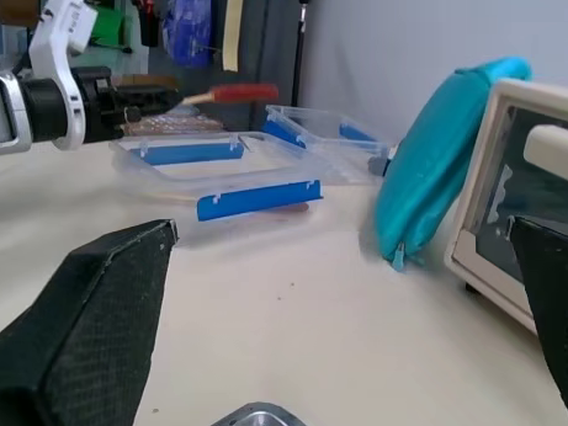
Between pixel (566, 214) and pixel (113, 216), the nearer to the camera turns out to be pixel (566, 214).
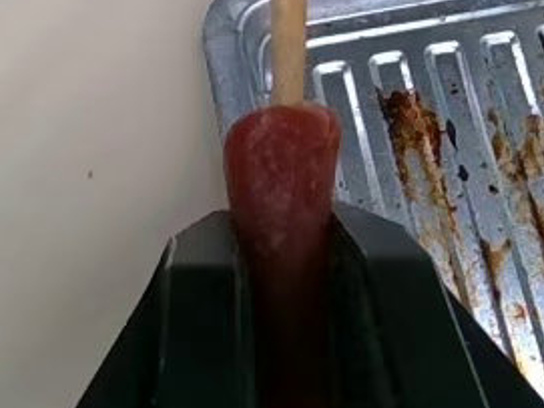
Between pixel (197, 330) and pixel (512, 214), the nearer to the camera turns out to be pixel (197, 330).
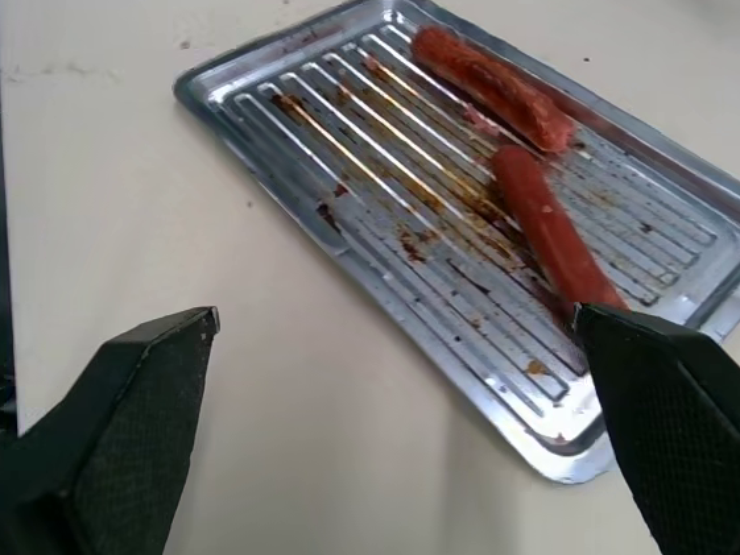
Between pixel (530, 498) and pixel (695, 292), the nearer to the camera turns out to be pixel (530, 498).
